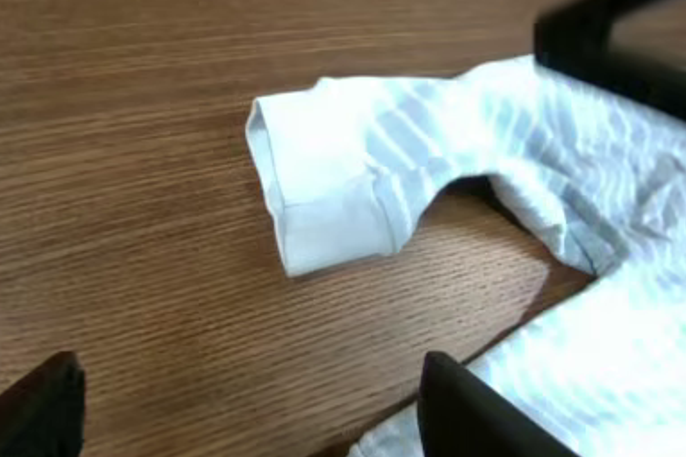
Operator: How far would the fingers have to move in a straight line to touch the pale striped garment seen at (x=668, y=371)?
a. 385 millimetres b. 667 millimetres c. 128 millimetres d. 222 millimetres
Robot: d.
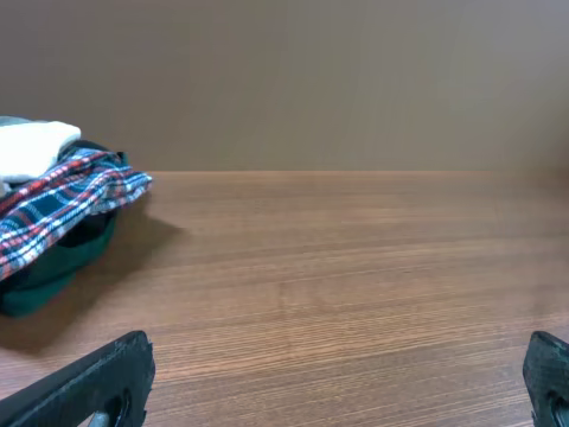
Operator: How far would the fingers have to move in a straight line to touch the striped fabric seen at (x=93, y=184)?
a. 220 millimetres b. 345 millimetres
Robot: b.
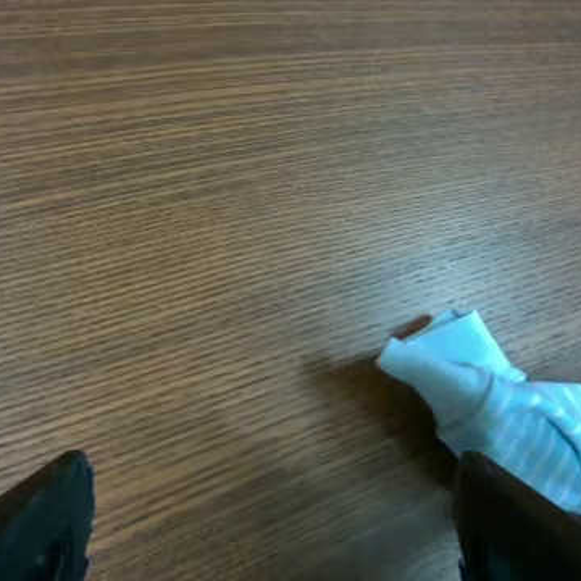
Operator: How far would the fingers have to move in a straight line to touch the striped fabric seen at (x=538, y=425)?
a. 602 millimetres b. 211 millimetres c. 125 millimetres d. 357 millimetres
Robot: c.
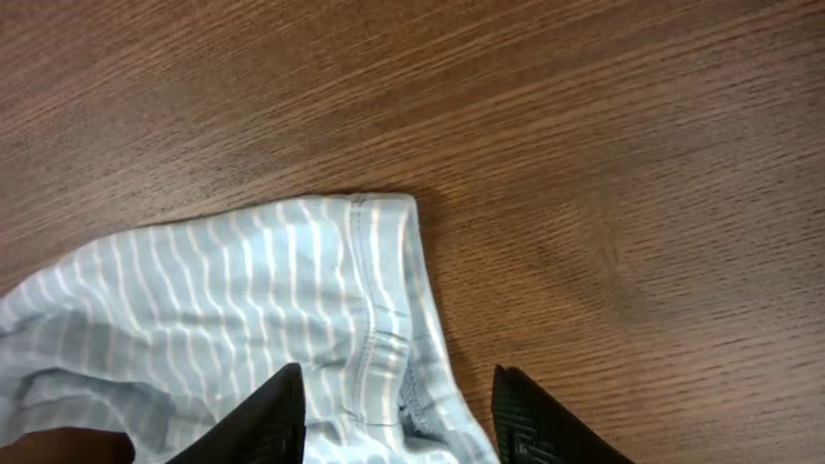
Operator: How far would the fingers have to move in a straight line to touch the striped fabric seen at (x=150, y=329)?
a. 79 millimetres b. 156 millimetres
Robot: b.
